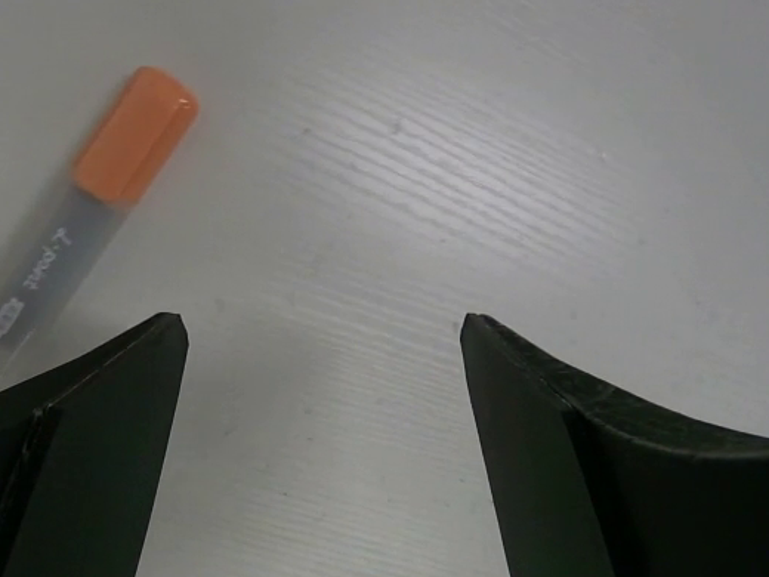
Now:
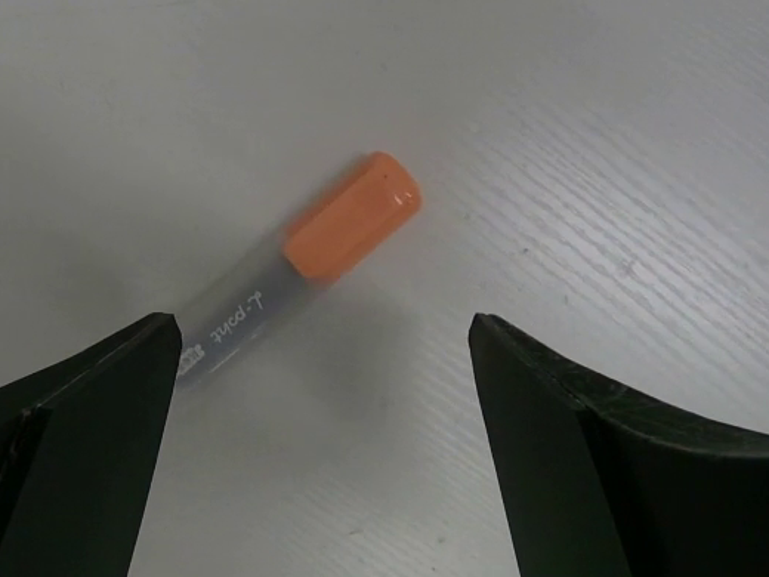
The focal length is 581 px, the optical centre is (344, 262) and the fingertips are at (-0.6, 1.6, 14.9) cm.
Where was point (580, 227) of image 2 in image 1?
[349, 99]
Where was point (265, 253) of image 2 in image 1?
[58, 192]
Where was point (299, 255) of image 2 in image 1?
[92, 180]
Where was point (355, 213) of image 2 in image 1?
[136, 127]
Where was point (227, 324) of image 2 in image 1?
[37, 269]
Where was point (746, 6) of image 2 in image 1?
out of view
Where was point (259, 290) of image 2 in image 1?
[62, 227]
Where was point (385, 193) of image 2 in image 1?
[160, 102]
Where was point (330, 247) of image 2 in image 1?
[122, 164]
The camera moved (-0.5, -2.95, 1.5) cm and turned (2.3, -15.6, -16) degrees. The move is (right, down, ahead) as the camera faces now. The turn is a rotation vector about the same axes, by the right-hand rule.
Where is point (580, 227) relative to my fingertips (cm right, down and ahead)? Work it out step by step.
Match in image 1: (349, 99)
Lens distortion: small
Without the rotation = (349, 99) rotated by (-2.3, 15.6, 16) degrees = (553, 147)
Shift in y = 147 − 227 = -80 px
Pixels from centre = 147 − 262 = -115 px
Depth = (focal length × move down − pixels from centre × move ahead) / shift = (581 × (-2.95) − (-115) × 1.5) / (-80) = (-1713.95 − (-172.5)) / (-80) = -1541.45 / (-80) = 19.3 cm
Right of the camera = (x − centre x) × depth / focal length = (580 − 344) × 19.3 / 581 = 7.8 cm
Down from the camera = (y − centre y) × depth / focal length = (227 − 262) × 19.3 / 581 = -1.2 cm
Offset = (right, down, depth) − fingertips = (7.8, -1.2, 19.3) − (-0.6, 1.6, 14.9) = (8.4, -2.8, 4.4) cm
Between the fingers? no
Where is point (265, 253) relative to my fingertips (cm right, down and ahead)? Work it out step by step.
Match in image 1: (58, 192)
Lens distortion: small
Without the rotation = (58, 192) rotated by (-2.3, 15.6, 16) degrees = (258, 172)
Shift in y = 172 − 253 = -81 px
Pixels from centre = 172 − 262 = -90 px
Depth = (focal length × move down − pixels from centre × move ahead) / shift = (581 × (-2.95) − (-90) × 1.5) / (-81) = (-1713.95 − (-135)) / (-81) = -1578.95 / (-81) = 19.5 cm
Right of the camera = (x − centre x) × depth / focal length = (265 − 344) × 19.5 / 581 = -2.7 cm
Down from the camera = (y − centre y) × depth / focal length = (253 − 262) × 19.5 / 581 = -0.3 cm
Offset = (right, down, depth) − fingertips = (-2.7, -0.3, 19.5) − (-0.6, 1.6, 14.9) = (-2.1, -1.9, 4.6) cm
Between the fingers? no
